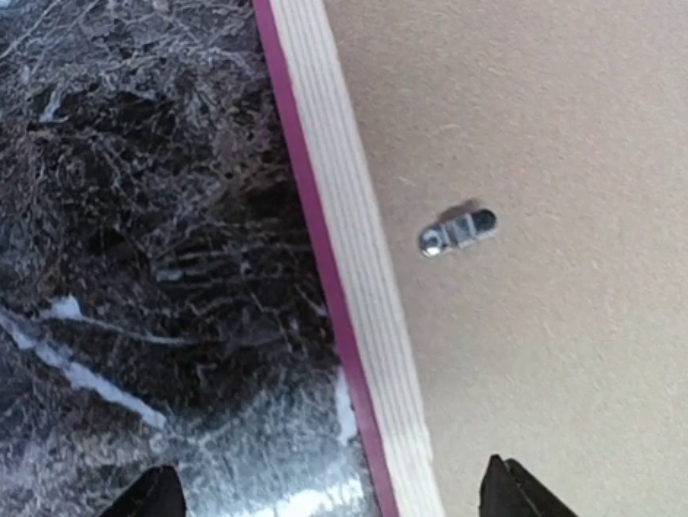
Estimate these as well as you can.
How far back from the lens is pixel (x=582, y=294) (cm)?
Estimated at 16.3 cm.
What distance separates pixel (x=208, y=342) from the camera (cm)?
13.3 cm.
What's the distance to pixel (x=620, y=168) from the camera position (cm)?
The depth is 17.0 cm.
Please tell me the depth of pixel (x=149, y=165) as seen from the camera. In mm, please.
126 mm or so.
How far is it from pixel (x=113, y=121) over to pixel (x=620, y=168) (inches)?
My estimate is 6.9 in.
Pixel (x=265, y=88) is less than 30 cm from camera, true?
yes
